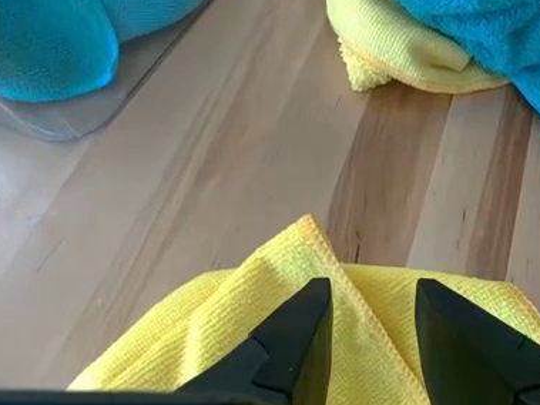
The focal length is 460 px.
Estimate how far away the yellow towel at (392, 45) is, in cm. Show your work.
Real size: about 4.6 cm
Endpoints: (356, 91), (414, 18)
Size in pixels = sqrt((414 - 356)^2 + (91 - 18)^2) = 93 px
Depth = focal length * real size / size in pixels = 460 * 4.6 / 93 = 22.8 cm
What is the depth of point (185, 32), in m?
0.282
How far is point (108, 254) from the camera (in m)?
0.215
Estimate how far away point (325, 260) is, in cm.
16.6
